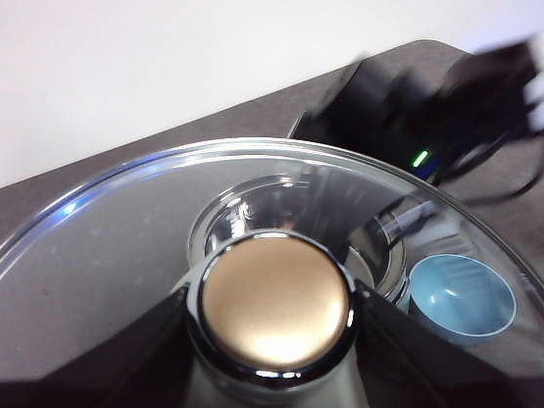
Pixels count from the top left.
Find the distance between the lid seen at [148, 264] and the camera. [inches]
Looks like 7.6 in.
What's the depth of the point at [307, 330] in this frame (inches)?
It's about 3.9 in away.
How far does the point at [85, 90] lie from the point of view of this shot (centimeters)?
Maybe 80.5 cm.
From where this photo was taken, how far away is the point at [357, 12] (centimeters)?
104.4 cm.
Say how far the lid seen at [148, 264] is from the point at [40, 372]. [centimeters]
The distance is about 5.6 cm.
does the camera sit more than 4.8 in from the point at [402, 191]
yes
